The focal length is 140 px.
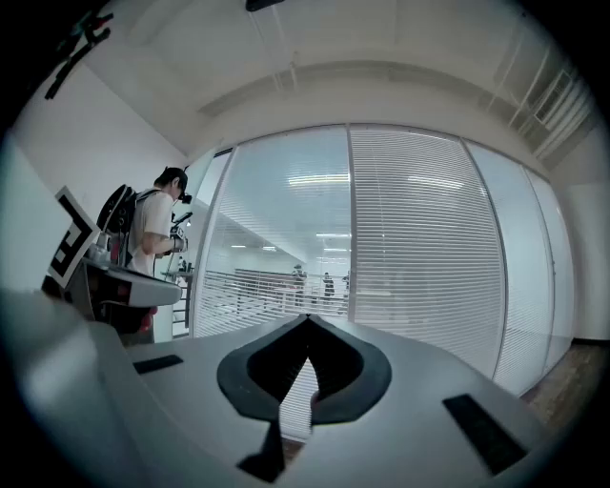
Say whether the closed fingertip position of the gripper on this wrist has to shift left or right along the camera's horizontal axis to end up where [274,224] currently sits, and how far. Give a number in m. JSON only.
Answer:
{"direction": "left", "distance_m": 0.174}

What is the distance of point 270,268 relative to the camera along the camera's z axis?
0.766 metres

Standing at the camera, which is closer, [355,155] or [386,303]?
[386,303]

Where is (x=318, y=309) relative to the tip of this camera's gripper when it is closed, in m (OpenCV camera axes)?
(0.067, 0.267, 0.544)

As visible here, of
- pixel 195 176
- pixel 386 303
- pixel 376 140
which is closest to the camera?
pixel 386 303

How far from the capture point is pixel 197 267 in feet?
2.937

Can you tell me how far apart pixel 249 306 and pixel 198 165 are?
5.284 feet

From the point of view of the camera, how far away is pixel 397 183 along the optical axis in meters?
0.687

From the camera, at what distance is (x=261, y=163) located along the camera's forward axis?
3.208 feet

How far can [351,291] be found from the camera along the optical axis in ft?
2.062

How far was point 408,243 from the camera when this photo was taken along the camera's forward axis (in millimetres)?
608

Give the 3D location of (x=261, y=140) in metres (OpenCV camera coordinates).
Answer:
(-0.385, -0.883, 1.065)

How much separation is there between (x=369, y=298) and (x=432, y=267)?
34.4cm

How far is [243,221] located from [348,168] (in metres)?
0.734

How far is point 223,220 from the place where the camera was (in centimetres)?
93.8

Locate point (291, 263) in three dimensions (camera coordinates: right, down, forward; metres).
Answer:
(-0.078, 0.110, 0.742)

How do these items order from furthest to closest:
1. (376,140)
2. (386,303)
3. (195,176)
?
(195,176) → (376,140) → (386,303)

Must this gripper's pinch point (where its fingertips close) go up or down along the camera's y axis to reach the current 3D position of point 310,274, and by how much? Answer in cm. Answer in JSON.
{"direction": "down", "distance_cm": 10.4}

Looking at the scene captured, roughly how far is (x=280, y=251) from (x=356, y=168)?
65.5cm

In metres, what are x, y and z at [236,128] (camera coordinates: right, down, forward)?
(-0.642, -1.061, 1.050)

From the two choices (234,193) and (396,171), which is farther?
(234,193)

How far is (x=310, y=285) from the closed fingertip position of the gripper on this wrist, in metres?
0.606

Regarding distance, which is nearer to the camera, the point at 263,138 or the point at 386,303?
the point at 386,303

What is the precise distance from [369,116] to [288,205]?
91.2cm

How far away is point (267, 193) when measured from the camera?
0.890m

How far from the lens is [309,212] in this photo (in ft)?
2.569

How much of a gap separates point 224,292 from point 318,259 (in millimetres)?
627
